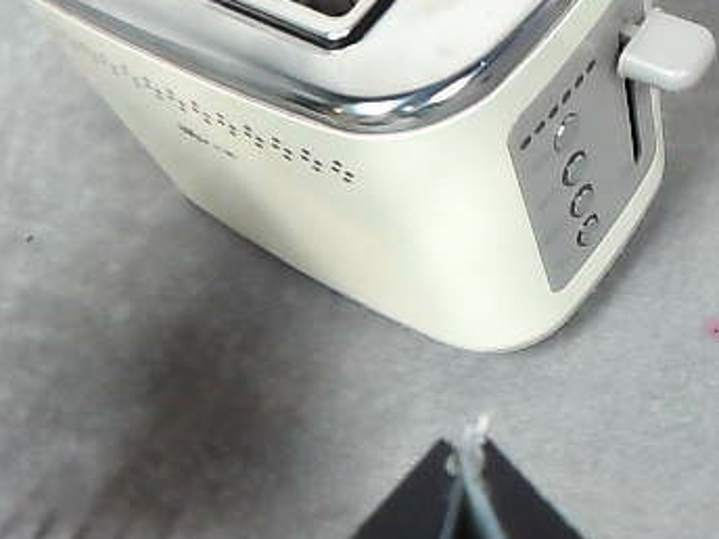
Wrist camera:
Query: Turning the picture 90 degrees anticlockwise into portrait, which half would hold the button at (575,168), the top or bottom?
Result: top
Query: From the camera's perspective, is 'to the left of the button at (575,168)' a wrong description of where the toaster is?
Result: no
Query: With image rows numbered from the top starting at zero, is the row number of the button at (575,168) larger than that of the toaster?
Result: yes
